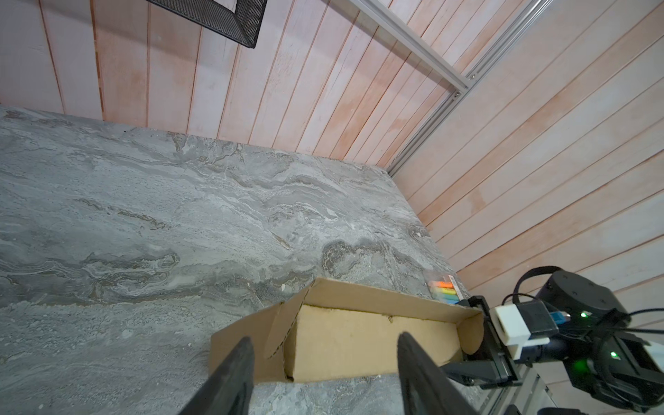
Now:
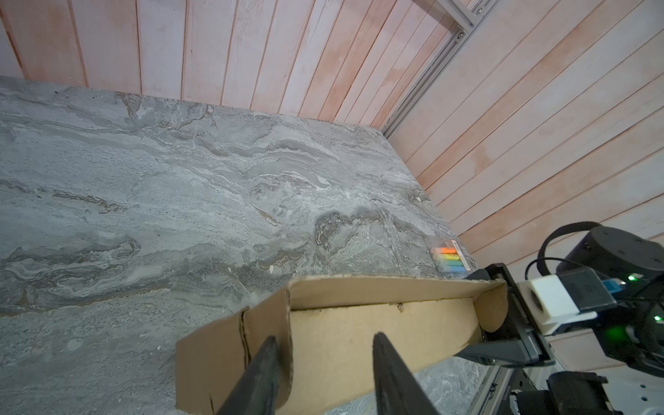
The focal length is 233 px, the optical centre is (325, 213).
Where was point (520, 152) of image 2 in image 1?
[512, 198]
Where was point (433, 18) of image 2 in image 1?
[433, 81]
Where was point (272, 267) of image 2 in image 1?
[284, 285]
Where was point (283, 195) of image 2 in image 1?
[296, 223]
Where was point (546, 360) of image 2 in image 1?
[514, 381]
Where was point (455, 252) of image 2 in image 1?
[452, 287]
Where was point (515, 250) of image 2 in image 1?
[510, 289]
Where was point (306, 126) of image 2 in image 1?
[319, 163]
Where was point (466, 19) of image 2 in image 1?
[460, 83]
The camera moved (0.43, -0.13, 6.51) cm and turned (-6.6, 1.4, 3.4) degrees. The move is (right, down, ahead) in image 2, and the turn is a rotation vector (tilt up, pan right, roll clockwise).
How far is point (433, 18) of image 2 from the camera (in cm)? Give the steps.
Same point in image 1: (433, 81)
Lens distortion: small, but non-square pixels can throw off triangulation
Depth by eye ≈ 63.9 cm
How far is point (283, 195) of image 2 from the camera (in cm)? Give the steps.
Same point in image 1: (296, 223)
Lens distortion: small
With the camera's turn undone = (296, 223) rotated by (6.6, -1.4, -3.4) degrees = (290, 198)
Disparity in x = 290 − 283 = 7 px, too small to triangulate
Depth by eye ≈ 46.6 cm
